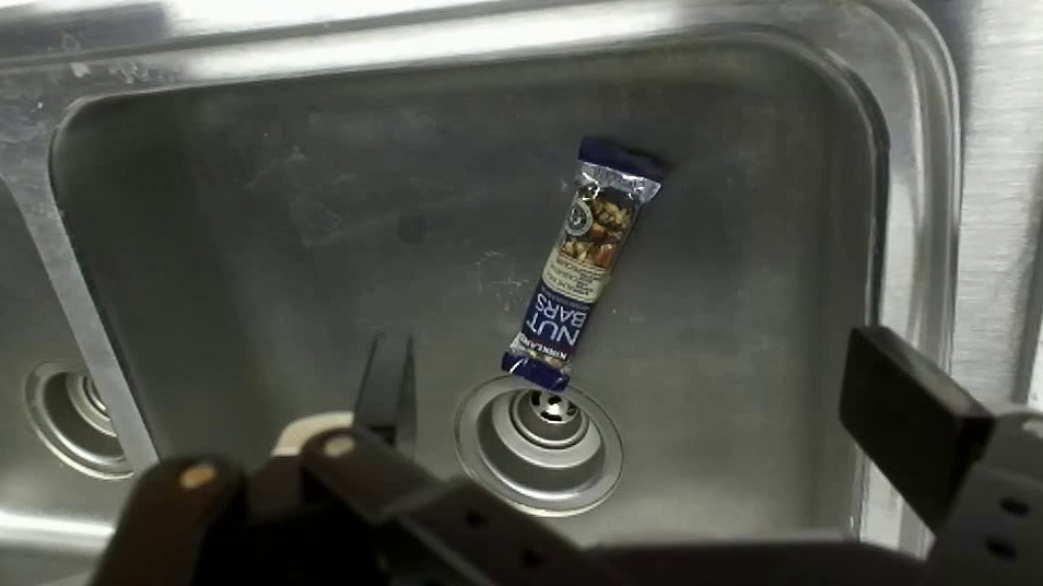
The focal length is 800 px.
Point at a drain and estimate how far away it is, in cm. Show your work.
Location: (537, 436)
Edge pixels: (457, 432), (621, 462)
Apparent size = √((621 − 457)² + (462 − 432)²) = 167 px
Physical size ≈ 11.2 cm
Distance = focal length × physical size ÷ apparent size = 800 × 11.2 ÷ 167 = 53.7 cm
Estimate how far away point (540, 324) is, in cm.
47.2
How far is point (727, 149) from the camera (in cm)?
39.8
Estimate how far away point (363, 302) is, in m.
0.513
